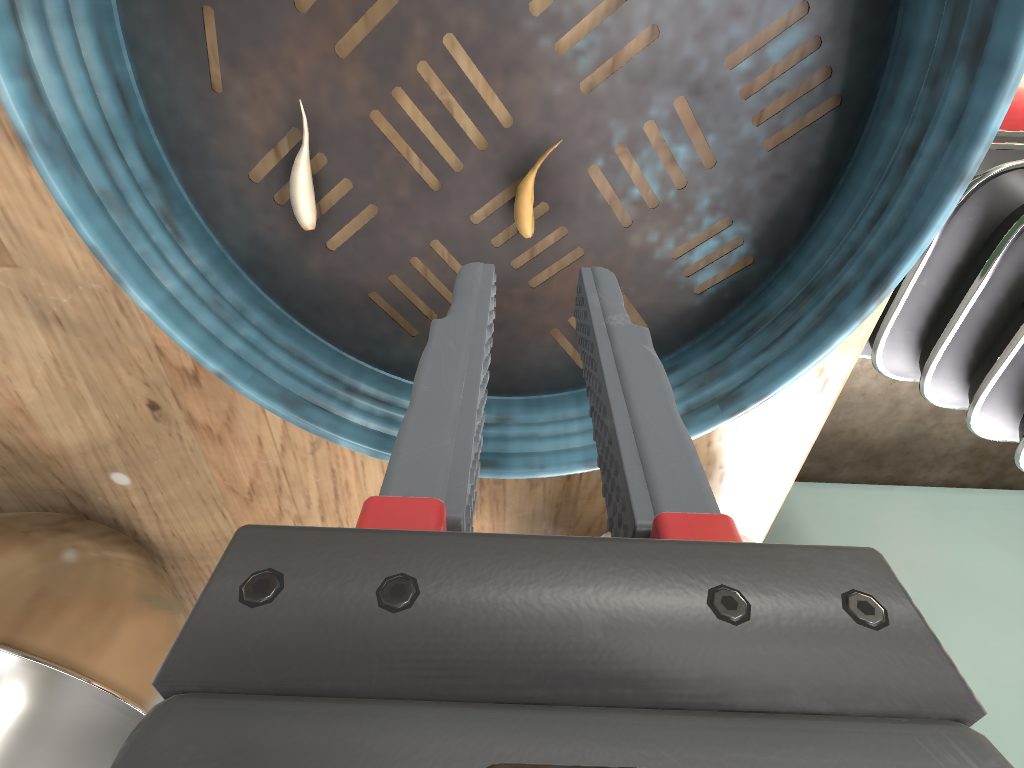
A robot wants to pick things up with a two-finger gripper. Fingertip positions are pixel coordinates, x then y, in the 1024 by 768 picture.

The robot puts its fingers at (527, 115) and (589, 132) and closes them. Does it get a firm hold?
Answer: No

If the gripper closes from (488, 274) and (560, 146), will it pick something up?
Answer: No

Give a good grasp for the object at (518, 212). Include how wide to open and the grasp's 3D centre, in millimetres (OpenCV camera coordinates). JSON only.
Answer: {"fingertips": [[488, 176], [566, 200]], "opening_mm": 30, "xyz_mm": [6, -73, 191]}

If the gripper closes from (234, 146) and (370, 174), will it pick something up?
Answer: Yes

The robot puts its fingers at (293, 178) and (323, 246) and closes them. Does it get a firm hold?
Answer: No

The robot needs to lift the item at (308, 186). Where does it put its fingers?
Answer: [[272, 166], [341, 190]]

